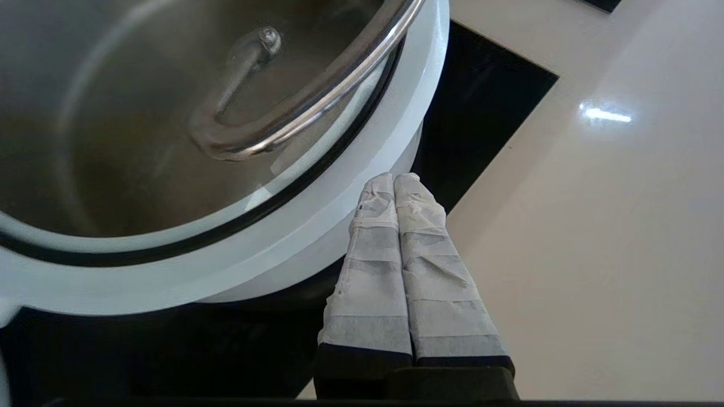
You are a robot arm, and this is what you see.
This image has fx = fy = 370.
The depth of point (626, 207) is 26.7 cm.
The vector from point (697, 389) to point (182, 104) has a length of 44.0 cm.
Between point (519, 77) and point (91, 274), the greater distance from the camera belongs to point (519, 77).
